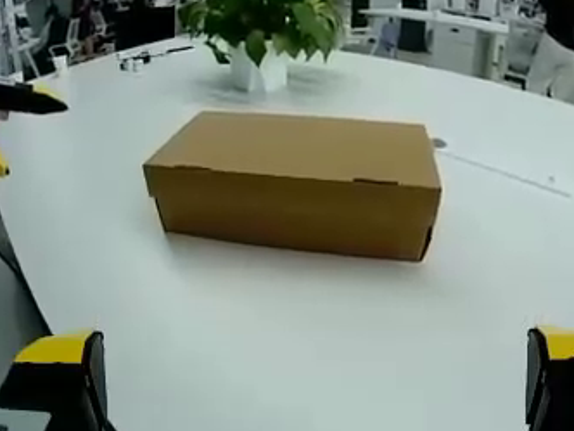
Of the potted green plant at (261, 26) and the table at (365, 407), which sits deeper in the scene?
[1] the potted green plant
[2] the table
[1]
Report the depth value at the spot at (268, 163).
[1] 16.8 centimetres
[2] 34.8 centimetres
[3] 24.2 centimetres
[2]
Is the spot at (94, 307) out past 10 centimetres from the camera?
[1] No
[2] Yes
[2]
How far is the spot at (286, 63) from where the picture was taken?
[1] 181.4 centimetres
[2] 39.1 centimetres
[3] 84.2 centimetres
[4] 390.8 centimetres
[3]
